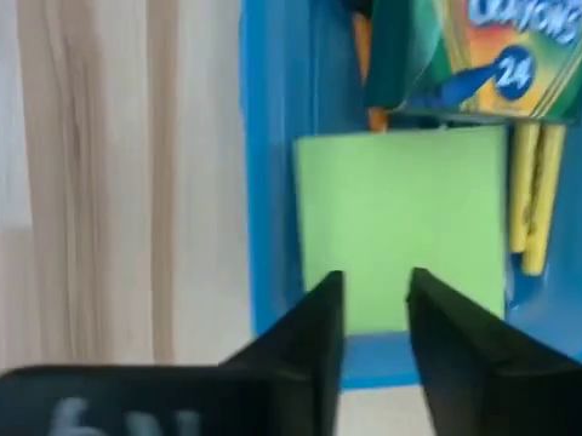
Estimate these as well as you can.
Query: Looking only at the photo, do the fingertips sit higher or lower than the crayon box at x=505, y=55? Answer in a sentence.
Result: In the photo, the fingertips appear lower than the crayon box at x=505, y=55.
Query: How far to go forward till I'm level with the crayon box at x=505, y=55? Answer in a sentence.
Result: For the fingertips to be even with the crayon box at x=505, y=55, the arm must advance 2.8 cm.
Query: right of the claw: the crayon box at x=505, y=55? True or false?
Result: true
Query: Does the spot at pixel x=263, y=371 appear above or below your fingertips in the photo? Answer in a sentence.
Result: The spot at pixel x=263, y=371 appears below the fingertips in the photo.
